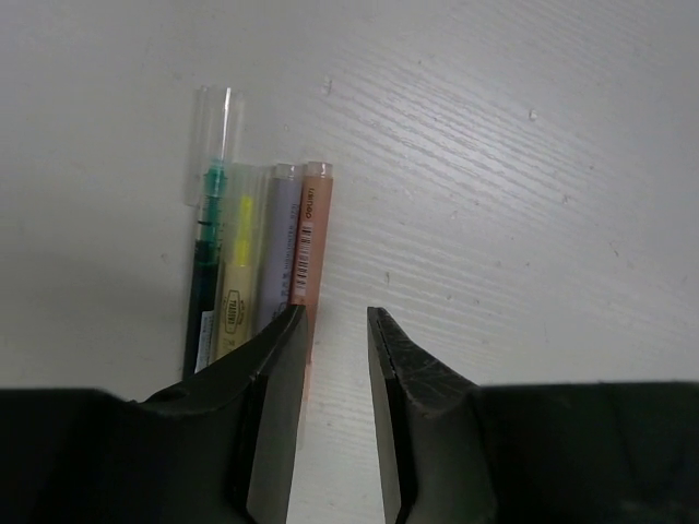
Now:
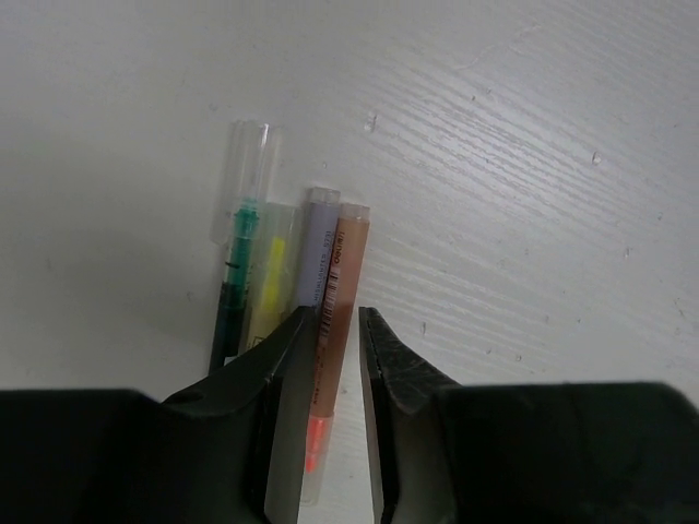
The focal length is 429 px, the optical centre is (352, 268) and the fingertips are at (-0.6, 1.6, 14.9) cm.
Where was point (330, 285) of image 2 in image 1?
[303, 239]
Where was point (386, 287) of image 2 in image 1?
[350, 241]
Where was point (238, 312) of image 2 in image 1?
[212, 268]
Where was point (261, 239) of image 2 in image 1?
[230, 197]
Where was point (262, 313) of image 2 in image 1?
[235, 268]
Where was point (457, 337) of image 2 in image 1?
[419, 285]
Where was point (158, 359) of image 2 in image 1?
[136, 319]
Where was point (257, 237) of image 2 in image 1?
[226, 195]
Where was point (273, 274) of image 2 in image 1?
[244, 230]
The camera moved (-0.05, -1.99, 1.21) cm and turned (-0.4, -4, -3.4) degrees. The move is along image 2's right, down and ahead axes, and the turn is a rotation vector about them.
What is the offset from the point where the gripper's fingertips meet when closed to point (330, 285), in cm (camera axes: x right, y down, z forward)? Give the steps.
In image 1: (303, 239)
Lens distortion: small
Corrected for the turn = (303, 239) rotated by (0.4, 4, 3.4) degrees = (335, 234)
Disparity in y = 234 - 285 = -51 px
Pixels from centre = 234 - 268 = -34 px
Depth = (focal length * move down - pixels from centre * move ahead) / disparity = (429 * (-1.99) - (-34) * 1.21) / (-51) = (-853.71 - (-41.14)) / (-51) = -812.57 / (-51) = 15.9 cm
Right of the camera = (x - centre x) * depth / focal length = (330 - 352) * 15.9 / 429 = -0.8 cm
Down from the camera = (y - centre y) * depth / focal length = (285 - 268) * 15.9 / 429 = 0.6 cm
From the fingertips = (right, down, depth) - fingertips = (-0.8, 0.6, 15.9) - (-0.6, 1.6, 14.9) = (-0.2, -1.0, 1.0) cm
Between the fingers? maybe
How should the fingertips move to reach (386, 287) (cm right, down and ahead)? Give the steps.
In image 1: (350, 241)
Lens distortion: small
Corrected for the turn = (350, 241) rotated by (0.4, 4, 3.4) degrees = (382, 239)
Disparity in y = 239 - 287 = -48 px
Pixels from centre = 239 - 268 = -29 px
Depth = (focal length * move down - pixels from centre * move ahead) / disparity = (429 * (-1.99) - (-29) * 1.21) / (-48) = (-853.71 - (-35.09)) / (-48) = -818.62 / (-48) = 17.1 cm
Right of the camera = (x - centre x) * depth / focal length = (386 - 352) * 17.1 / 429 = 1.4 cm
Down from the camera = (y - centre y) * depth / focal length = (287 - 268) * 17.1 / 429 = 0.8 cm
From the fingertips = (right, down, depth) - fingertips = (1.4, 0.8, 17.1) - (-0.6, 1.6, 14.9) = (2.0, -0.8, 2.2) cm
Between the fingers? no
